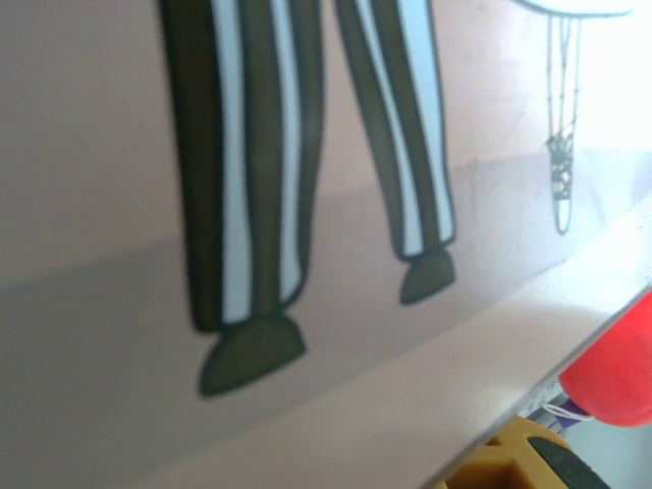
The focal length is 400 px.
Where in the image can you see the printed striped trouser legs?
(255, 173)

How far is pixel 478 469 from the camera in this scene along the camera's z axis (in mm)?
56

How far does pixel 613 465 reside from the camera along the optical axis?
52.4cm

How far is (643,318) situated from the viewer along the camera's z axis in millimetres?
366

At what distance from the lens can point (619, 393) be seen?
35.5 centimetres

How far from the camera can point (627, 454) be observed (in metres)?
0.52

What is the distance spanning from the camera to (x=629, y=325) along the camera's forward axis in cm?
36.4

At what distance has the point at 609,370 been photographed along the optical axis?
1.172 ft
